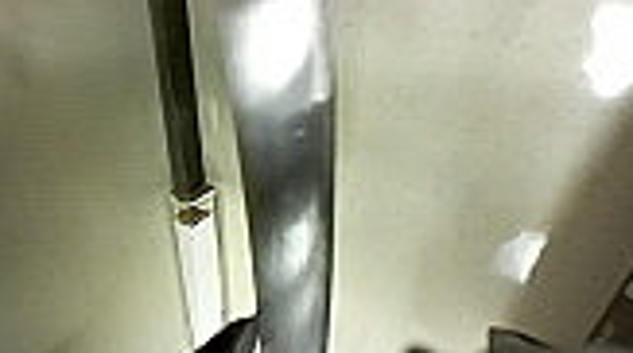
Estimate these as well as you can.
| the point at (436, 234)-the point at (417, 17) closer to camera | The point at (417, 17). |
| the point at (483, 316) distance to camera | 63.3 cm. |
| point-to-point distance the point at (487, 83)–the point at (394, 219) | 27.9 cm. |
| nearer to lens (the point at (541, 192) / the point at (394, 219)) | The point at (541, 192). |
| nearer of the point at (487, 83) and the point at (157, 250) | The point at (487, 83). |
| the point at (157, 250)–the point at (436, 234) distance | 62.4 cm. |
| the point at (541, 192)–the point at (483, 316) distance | 25.6 cm. |
